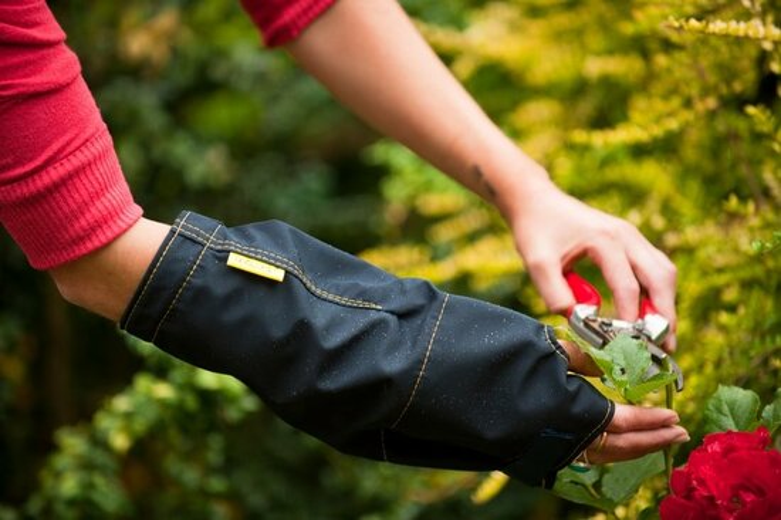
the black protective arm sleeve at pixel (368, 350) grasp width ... 11.3 centimetres
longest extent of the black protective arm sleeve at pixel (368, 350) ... 30.5 centimetres
